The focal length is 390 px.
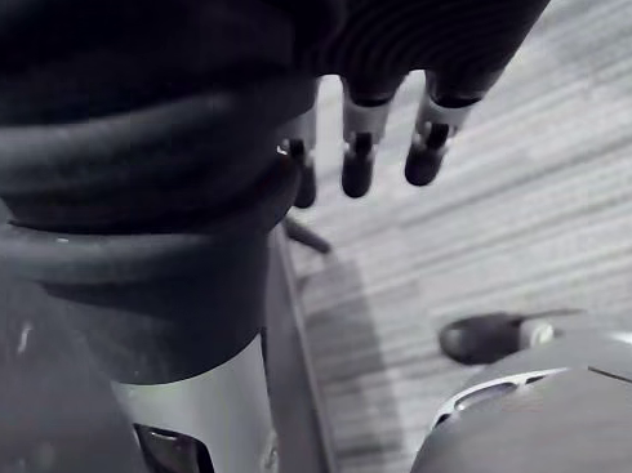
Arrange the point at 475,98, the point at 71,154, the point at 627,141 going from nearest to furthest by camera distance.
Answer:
the point at 71,154, the point at 475,98, the point at 627,141

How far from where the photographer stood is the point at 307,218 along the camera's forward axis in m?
0.732

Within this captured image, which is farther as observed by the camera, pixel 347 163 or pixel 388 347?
pixel 388 347

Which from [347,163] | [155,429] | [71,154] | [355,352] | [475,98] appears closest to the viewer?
[71,154]

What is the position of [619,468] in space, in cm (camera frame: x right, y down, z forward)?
(7.3, 5.6, 9.0)

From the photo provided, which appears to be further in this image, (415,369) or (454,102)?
(415,369)

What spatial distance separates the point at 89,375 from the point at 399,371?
0.465m

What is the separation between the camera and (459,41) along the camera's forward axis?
0.080m

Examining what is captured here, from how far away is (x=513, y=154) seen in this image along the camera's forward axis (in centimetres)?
56.5

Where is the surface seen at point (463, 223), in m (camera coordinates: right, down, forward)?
(0.225, -0.020, 0.583)

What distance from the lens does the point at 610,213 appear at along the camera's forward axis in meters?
0.489

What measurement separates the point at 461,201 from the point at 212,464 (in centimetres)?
57.9

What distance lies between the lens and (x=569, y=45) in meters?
0.555

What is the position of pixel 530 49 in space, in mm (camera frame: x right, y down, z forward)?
(326, -283, 581)

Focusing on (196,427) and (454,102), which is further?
(454,102)

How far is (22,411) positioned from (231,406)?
18.0 centimetres

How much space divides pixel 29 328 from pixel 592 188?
607mm

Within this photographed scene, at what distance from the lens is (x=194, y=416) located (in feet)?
0.232

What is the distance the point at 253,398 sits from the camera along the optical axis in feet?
0.262

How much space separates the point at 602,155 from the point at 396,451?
0.506m

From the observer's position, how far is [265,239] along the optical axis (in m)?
0.067

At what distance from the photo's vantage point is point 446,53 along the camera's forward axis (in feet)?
0.276

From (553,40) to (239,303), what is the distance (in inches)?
27.12
